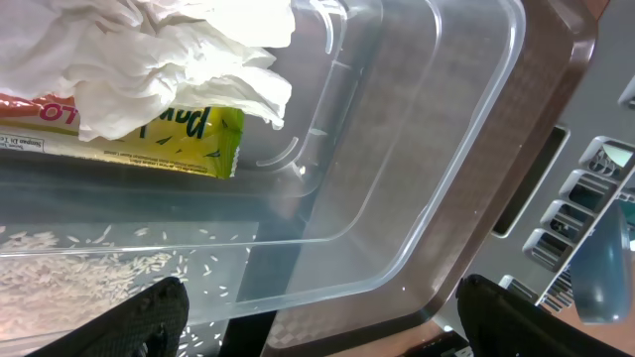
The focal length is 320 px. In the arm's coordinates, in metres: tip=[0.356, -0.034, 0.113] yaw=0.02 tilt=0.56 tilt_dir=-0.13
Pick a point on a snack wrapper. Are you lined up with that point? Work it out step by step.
Snack wrapper: at (189, 142)
Spot straight below the gripper: (225, 167)
Error right in the picture ≈ -0.014 m
Error up in the picture ≈ 0.014 m
Picture right, in the arm's axes = (cos(yaw), sin(yaw)) = (cos(0.02), sin(0.02)) = (1.000, 0.020)
Picture up, in the arm's axes = (-sin(yaw), cos(yaw)) = (-0.020, 1.000)
Move = error right × picture right + error up × picture up = -0.014 × (1.000, 0.020) + 0.014 × (-0.020, 1.000) = (-0.014, 0.014) m
Target = tip + move = (0.356, -0.034) + (-0.014, 0.014) = (0.342, -0.020) m
Length of the move = √((-0.014)² + 0.014²) = 0.01980 m
Lined up (within 0.02 m)? 0.01980 < 0.02, so yes
